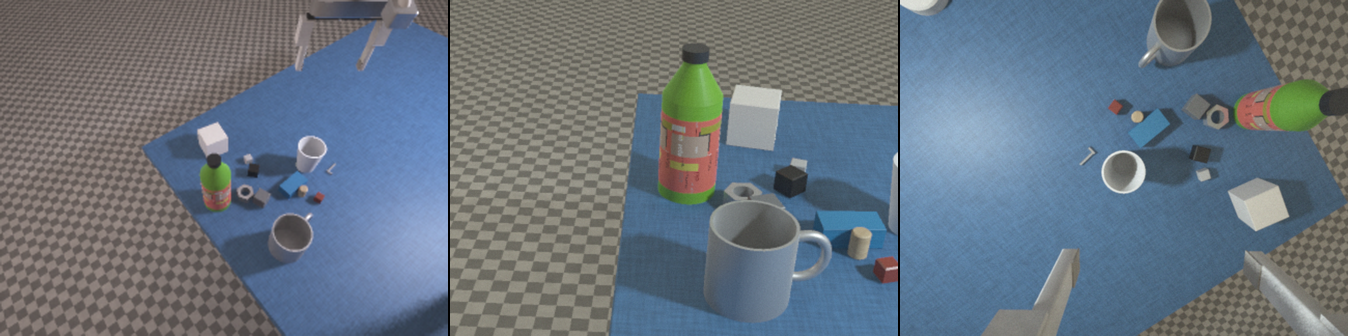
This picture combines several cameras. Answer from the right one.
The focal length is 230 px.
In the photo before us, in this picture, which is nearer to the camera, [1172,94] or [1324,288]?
[1172,94]

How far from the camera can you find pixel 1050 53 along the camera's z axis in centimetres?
40.2

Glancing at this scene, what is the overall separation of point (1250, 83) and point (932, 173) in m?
0.628

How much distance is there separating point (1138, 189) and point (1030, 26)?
352mm

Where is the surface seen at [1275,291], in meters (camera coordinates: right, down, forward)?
(0.077, 0.063, 0.116)

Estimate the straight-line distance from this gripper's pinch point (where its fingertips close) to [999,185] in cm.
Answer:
40.4

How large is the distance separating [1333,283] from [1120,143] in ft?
5.737

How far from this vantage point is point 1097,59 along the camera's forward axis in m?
0.406

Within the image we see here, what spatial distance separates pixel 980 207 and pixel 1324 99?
22.51 inches

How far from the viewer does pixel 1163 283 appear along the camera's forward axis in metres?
0.492

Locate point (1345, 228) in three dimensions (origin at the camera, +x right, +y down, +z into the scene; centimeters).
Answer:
(127.8, 34.4, 130.4)

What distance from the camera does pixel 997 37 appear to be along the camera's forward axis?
0.396 metres

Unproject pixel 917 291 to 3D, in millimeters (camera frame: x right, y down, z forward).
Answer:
(-441, 264, 485)

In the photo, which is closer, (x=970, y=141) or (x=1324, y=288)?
(x=970, y=141)

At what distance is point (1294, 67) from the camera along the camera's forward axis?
1.135 m

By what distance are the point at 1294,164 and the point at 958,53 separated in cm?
66.2

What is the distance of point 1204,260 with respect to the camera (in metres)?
0.484

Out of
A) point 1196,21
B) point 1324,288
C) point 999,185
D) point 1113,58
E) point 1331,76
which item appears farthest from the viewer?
point 1324,288

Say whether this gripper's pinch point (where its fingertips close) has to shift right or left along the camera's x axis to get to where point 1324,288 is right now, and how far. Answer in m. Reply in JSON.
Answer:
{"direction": "right", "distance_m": 1.193}

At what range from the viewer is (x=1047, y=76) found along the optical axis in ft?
1.343

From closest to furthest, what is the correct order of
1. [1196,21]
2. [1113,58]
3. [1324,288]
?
[1196,21], [1113,58], [1324,288]

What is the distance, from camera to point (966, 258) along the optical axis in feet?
1.551

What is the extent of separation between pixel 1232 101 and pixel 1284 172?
177mm

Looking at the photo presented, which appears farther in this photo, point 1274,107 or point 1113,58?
point 1113,58

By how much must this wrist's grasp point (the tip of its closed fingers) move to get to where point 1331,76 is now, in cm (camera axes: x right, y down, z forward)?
(102.6, -52.1, 100.3)

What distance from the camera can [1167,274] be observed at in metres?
0.488
